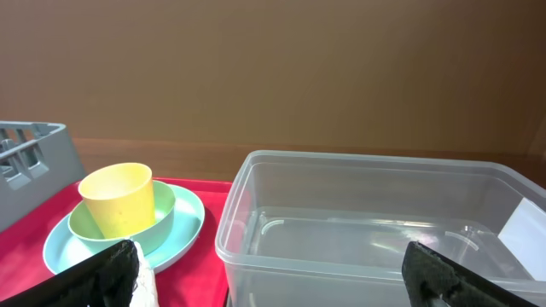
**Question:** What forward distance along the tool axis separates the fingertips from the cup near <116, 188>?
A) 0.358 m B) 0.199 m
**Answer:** B

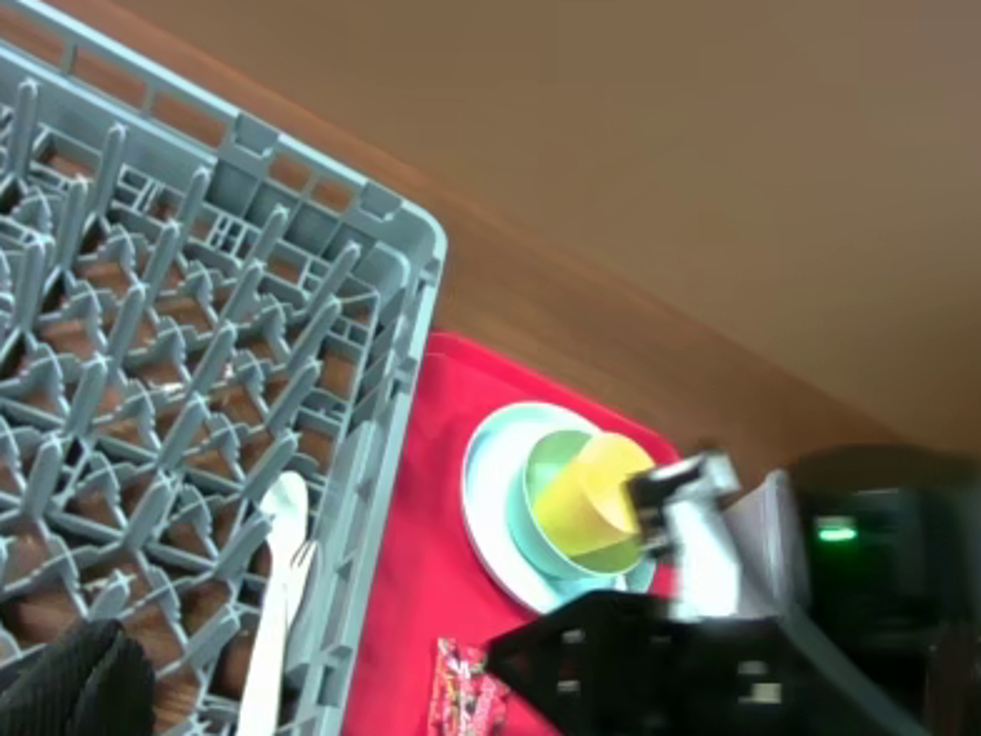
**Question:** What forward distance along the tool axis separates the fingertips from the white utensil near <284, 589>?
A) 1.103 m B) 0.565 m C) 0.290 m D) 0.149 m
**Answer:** C

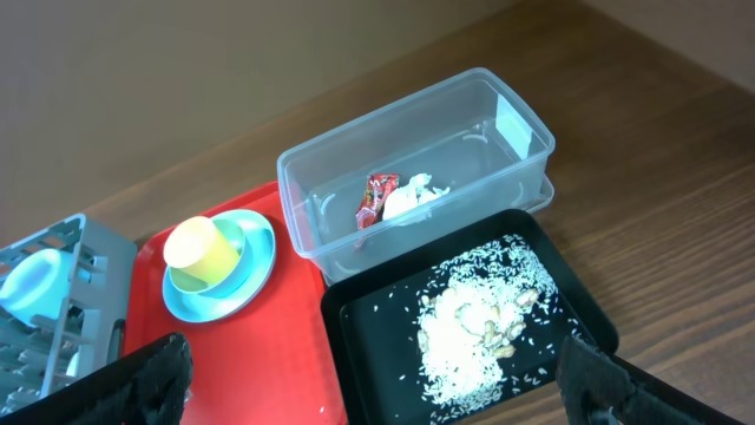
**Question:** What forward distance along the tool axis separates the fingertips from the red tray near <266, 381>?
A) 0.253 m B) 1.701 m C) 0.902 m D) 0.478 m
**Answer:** A

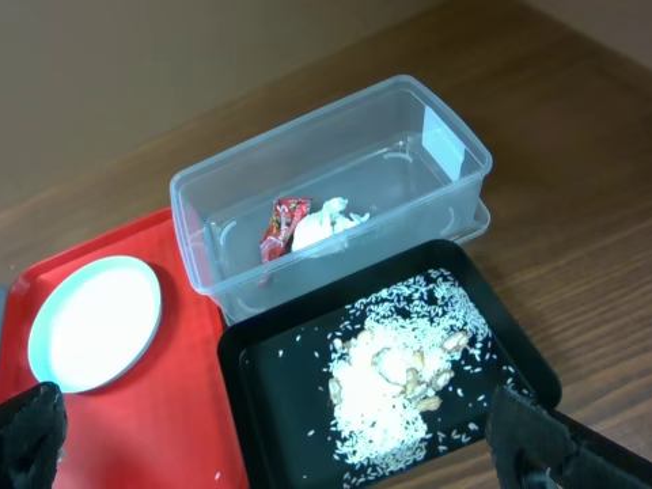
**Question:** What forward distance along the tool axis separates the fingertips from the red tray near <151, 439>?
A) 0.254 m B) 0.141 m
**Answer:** A

